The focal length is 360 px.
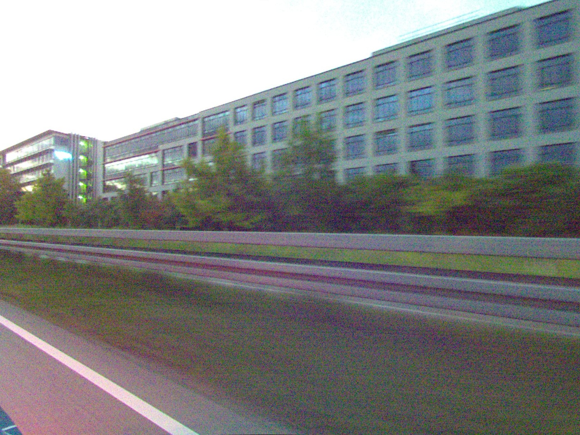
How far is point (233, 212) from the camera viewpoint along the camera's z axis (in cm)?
3404

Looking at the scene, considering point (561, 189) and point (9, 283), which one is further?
point (561, 189)

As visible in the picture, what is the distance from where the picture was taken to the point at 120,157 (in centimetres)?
6854

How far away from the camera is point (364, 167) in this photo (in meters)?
38.8

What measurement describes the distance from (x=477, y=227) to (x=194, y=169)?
2420 centimetres

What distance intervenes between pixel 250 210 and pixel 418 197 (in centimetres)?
1458

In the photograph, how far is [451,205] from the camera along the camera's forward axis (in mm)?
23165

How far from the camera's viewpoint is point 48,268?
10477mm

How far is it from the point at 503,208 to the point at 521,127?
1775cm

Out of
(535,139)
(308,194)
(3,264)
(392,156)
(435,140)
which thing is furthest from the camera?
(392,156)

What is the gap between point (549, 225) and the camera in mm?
22240

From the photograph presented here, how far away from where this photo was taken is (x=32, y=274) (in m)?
9.52

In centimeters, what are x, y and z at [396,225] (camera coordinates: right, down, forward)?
(773, 57, 2689)

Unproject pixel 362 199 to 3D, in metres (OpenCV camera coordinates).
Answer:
(5.65, -1.40, 28.99)

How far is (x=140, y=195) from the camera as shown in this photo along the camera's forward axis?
136 feet

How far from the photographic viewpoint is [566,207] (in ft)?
69.2

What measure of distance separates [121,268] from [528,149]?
33.0 m

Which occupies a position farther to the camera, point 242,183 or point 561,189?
point 242,183

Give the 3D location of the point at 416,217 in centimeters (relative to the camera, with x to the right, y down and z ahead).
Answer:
(879, -2, 2588)

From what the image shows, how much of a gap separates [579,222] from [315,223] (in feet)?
54.6

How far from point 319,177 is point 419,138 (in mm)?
18674

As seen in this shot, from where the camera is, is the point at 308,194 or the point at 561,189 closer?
the point at 561,189

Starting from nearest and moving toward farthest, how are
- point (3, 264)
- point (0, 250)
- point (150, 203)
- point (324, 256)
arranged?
point (324, 256) < point (3, 264) < point (0, 250) < point (150, 203)
